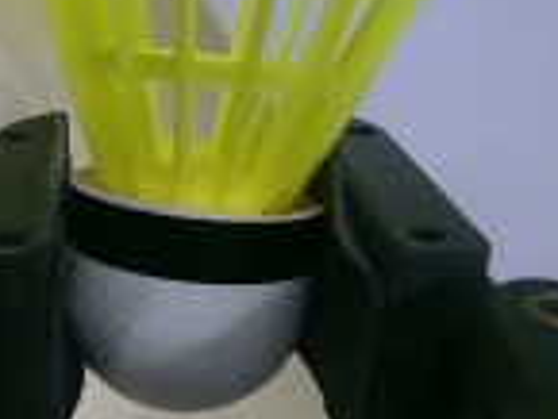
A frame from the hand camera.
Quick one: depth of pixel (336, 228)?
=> About 94 mm.
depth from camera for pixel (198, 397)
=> Approximately 96 mm.
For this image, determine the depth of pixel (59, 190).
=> It's about 93 mm away.
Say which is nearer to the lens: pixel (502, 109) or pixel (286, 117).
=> Pixel (286, 117) is closer to the camera.
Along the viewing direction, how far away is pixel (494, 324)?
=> That's 80 mm.
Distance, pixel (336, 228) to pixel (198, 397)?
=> The distance is about 25 mm.
